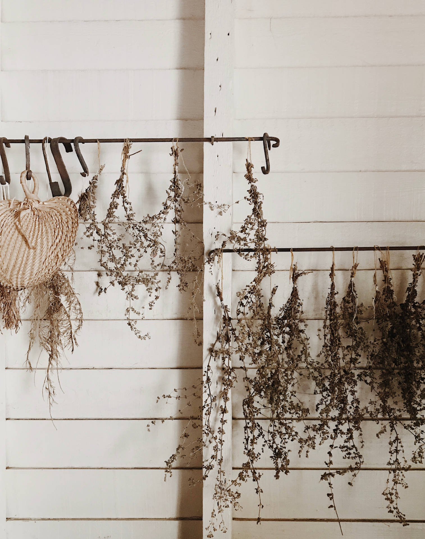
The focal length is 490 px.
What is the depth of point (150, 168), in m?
1.47
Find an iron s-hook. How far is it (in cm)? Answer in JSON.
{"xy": [60, 167], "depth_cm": 133.8}
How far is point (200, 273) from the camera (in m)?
1.47
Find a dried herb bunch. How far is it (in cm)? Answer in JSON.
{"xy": [341, 383], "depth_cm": 137.7}
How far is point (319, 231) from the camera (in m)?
1.47
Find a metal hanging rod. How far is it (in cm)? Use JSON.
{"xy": [169, 139], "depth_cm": 135.4}
